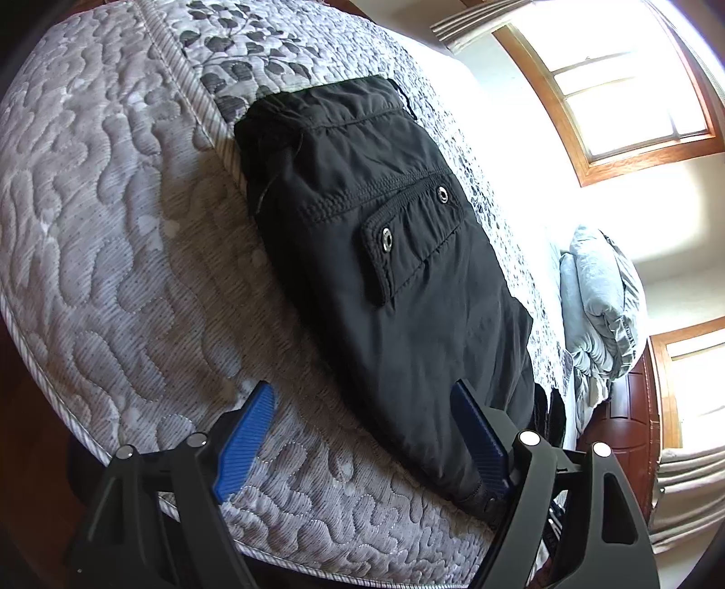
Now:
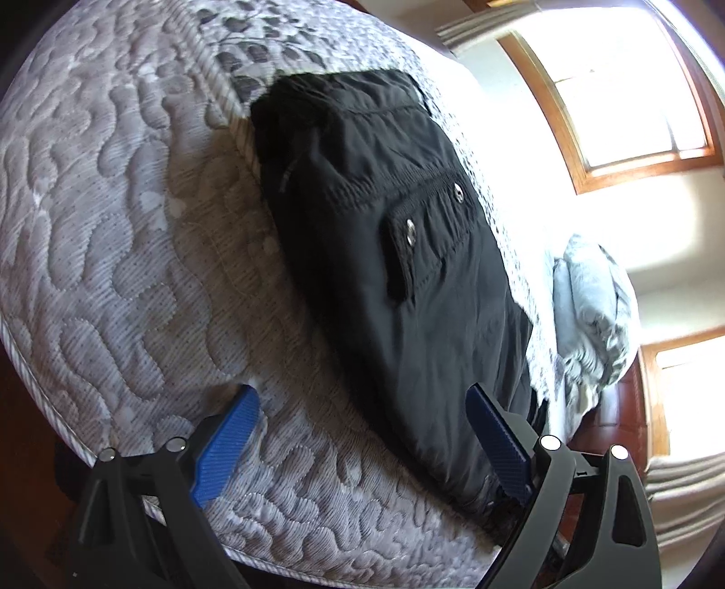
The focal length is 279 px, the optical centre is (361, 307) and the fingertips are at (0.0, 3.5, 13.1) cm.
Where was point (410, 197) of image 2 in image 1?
[388, 204]
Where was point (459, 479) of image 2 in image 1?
[453, 475]
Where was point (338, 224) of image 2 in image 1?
[311, 238]
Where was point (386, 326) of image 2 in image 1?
[364, 330]
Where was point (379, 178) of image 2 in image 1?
[353, 189]
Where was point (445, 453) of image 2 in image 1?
[436, 449]
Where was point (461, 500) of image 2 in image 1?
[458, 497]
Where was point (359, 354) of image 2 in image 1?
[341, 356]
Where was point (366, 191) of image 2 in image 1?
[339, 204]
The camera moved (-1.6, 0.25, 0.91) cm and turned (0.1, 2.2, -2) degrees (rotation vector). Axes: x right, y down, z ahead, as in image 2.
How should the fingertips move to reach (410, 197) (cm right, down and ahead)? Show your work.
In image 1: (388, 204)
Lens distortion: too large to triangulate
Depth by eye ≈ 14.8 cm
Right of the camera ≈ 2.8 cm
Down from the camera ≈ -6.3 cm
Offset = (right, down, depth) - fingertips = (2.8, -6.3, 14.8) - (0.0, 3.5, 13.1) = (2.8, -9.8, 1.7) cm
Between the fingers? no
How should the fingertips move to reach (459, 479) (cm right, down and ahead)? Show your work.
In image 1: (453, 475)
Lens distortion: too large to triangulate
Depth by eye ≈ 19.8 cm
Right of the camera ≈ 8.5 cm
Down from the camera ≈ 14.9 cm
Offset = (right, down, depth) - fingertips = (8.5, 14.9, 19.8) - (0.0, 3.5, 13.1) = (8.5, 11.4, 6.7) cm
Between the fingers? no
